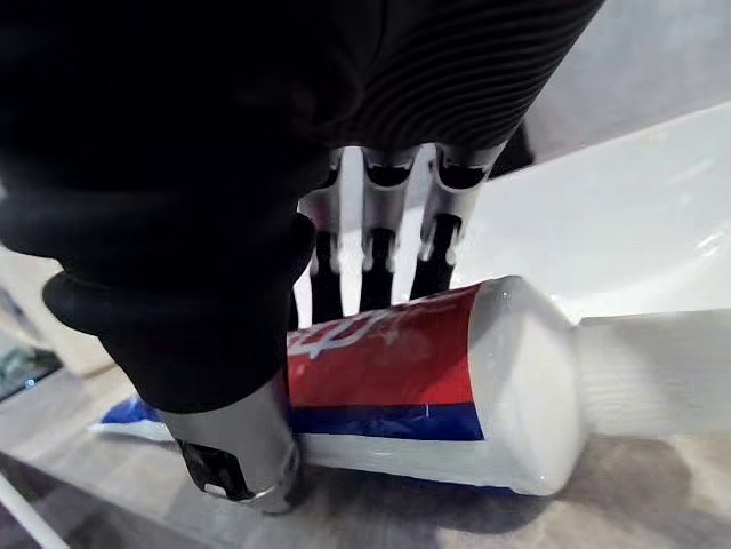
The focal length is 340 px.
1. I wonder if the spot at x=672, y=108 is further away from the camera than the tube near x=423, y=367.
yes
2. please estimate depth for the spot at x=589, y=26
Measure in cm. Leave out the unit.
33.4
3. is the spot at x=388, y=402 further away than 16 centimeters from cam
no
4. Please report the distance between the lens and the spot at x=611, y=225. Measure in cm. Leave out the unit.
29.5
